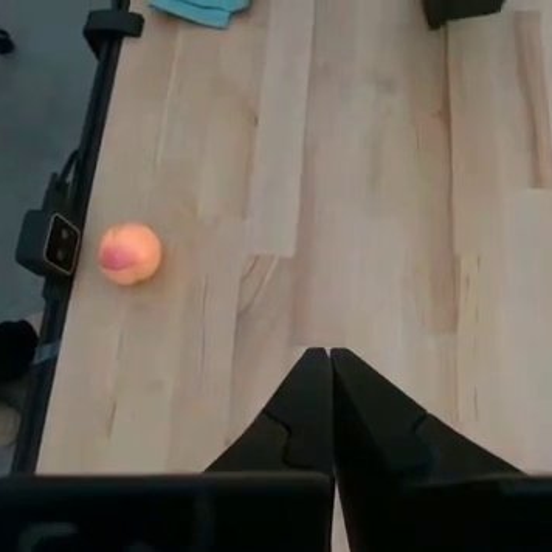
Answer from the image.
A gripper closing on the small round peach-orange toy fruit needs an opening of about 1.9in.
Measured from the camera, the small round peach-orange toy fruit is 16.1in away.
